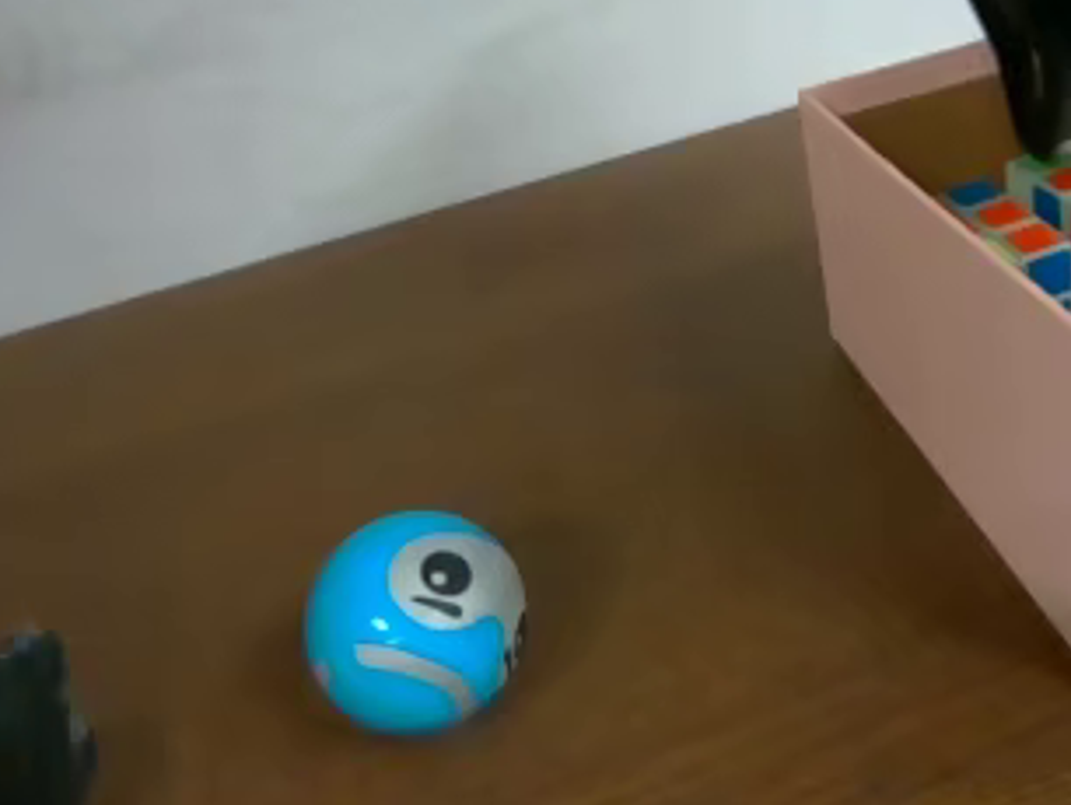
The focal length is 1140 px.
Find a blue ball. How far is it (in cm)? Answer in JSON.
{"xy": [414, 593], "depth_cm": 28.8}
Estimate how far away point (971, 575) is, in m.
0.33
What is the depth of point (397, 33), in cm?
57.8
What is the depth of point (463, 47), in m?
0.59
